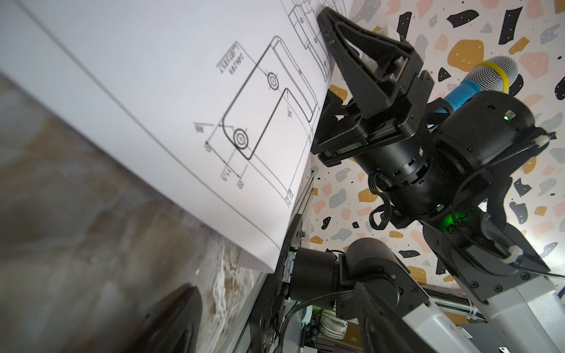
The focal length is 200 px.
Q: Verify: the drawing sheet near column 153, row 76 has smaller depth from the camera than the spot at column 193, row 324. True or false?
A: true
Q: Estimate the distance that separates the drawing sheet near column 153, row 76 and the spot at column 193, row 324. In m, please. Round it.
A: 0.09 meters
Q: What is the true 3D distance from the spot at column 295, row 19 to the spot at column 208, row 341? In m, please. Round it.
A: 0.18 meters
